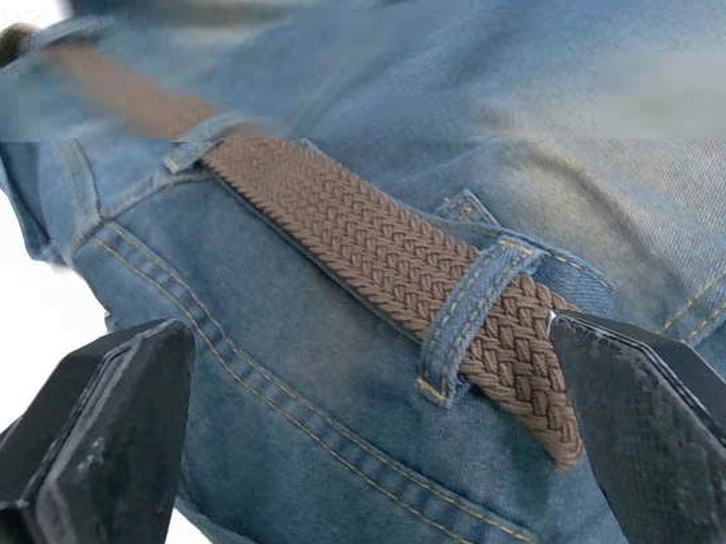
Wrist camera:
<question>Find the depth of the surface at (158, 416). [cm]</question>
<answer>7.8 centimetres.</answer>
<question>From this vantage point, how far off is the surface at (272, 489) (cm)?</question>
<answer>13.8 centimetres.</answer>
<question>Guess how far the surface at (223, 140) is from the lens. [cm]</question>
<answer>19.3 centimetres.</answer>
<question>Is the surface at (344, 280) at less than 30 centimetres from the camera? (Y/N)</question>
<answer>Y.</answer>
